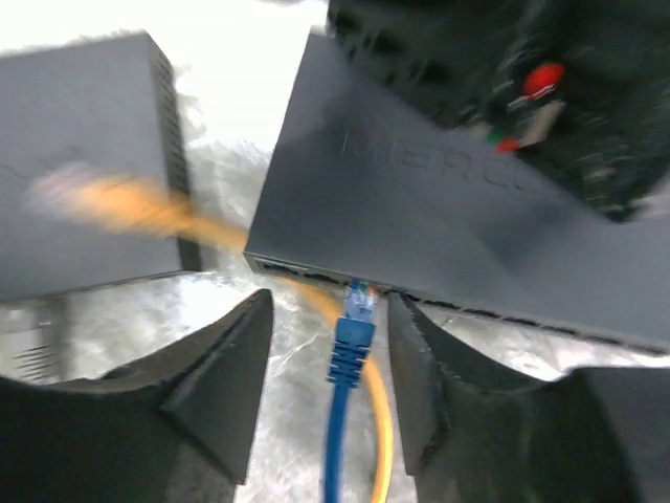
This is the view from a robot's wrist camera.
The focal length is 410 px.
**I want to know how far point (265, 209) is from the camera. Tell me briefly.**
Approximately 14.6 cm.

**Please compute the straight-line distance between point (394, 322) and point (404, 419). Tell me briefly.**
It comes to 3.0 cm.

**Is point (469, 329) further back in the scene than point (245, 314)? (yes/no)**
Yes.

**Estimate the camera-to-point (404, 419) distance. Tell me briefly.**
It's roughly 10.2 cm from the lens.

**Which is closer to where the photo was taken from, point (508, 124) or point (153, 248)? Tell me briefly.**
Pretty sure it's point (508, 124).

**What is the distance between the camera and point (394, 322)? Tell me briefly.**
Around 12.4 cm.

